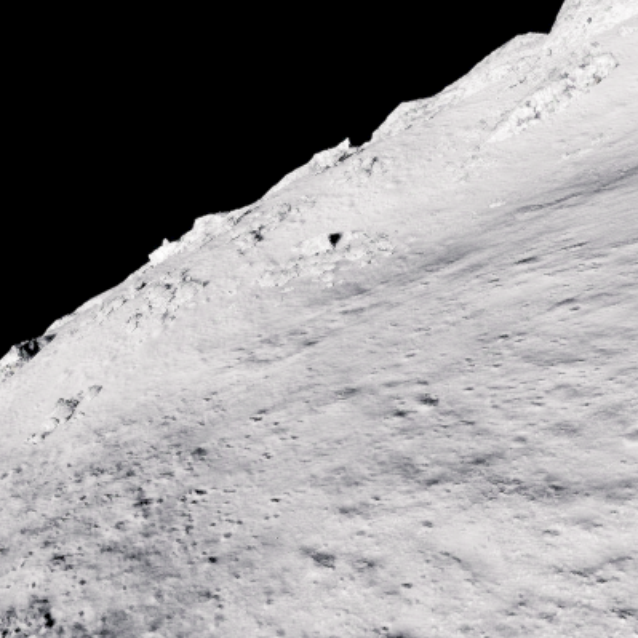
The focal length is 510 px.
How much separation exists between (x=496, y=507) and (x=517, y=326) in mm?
8215

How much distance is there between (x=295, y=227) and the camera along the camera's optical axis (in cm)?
4650

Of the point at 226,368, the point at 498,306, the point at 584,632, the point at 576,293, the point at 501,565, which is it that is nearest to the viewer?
the point at 584,632

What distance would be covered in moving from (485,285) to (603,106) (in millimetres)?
27534

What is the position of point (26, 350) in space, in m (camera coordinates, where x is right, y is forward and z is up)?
(-28.45, 54.69, -3.59)

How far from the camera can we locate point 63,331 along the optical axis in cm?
5653

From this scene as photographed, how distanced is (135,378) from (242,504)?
2339 centimetres

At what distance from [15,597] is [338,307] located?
65.6ft

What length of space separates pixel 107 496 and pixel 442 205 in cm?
2977

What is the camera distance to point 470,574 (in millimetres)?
9333

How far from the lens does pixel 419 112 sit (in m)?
60.6

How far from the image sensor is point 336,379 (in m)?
20.7

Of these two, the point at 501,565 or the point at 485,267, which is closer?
the point at 501,565

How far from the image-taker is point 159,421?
90.4ft

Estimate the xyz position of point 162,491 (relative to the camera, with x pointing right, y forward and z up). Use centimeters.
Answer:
(-565, 1898, -640)

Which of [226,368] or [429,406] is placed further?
[226,368]

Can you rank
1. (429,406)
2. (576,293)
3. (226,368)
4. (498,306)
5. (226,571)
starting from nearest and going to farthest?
(226,571), (429,406), (576,293), (498,306), (226,368)

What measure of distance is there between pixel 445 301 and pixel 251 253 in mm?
25791

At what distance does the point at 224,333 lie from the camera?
35.9 m

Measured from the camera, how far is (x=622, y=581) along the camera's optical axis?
25.3 feet

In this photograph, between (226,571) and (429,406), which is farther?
(429,406)

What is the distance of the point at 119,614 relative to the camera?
13.4m

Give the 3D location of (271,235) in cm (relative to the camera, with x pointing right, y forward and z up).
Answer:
(-397, 4738, 706)
